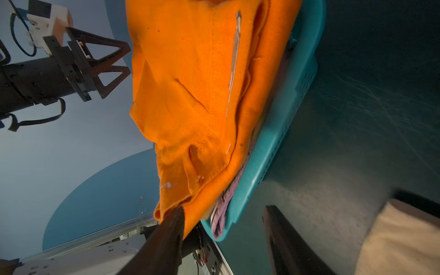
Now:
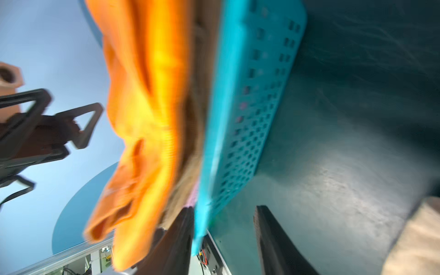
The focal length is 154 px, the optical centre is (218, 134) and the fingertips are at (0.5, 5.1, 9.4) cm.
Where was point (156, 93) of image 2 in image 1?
[240, 122]
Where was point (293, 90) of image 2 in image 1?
[302, 116]
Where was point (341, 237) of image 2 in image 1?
[332, 229]
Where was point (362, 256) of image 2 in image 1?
[347, 243]
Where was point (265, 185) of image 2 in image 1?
[272, 189]
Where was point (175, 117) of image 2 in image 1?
[248, 138]
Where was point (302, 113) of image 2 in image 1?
[308, 135]
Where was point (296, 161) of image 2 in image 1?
[301, 171]
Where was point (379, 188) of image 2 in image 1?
[359, 193]
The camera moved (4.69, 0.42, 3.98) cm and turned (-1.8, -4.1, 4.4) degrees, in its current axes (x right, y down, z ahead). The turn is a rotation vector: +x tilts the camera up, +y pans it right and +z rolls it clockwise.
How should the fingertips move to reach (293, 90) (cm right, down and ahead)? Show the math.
Match in image 1: (302, 116)
Lens distortion: small
Without the rotation = (302, 116) rotated by (1.8, 4.1, -4.4) degrees = (315, 103)
Parallax in x = 315 - 293 = 22 px
Pixels from centre = 315 - 218 = 97 px
Depth = (focal length * move right - pixels from centre * move ahead) / parallax = (154 * 4.69 - 97 * 3.98) / 22 = (722.26 - 386.06) / 22 = 336.2 / 22 = 15.3 cm
Right of the camera ~ 7.4 cm
Down from the camera ~ -4.1 cm
Offset = (right, down, depth) - fingertips = (7.4, -4.1, 15.3) - (0.5, 5.1, 9.4) = (6.9, -9.2, 5.9) cm
Between the fingers? no
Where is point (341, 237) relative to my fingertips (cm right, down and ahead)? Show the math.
Match in image 1: (332, 229)
Lens distortion: small, but non-square pixels can throw off triangulation
Depth ~ 13.1 cm
Right of the camera ~ 10.4 cm
Down from the camera ~ 8.2 cm
Offset = (right, down, depth) - fingertips = (10.4, 8.2, 13.1) - (0.5, 5.1, 9.4) = (9.9, 3.1, 3.7) cm
Between the fingers? no
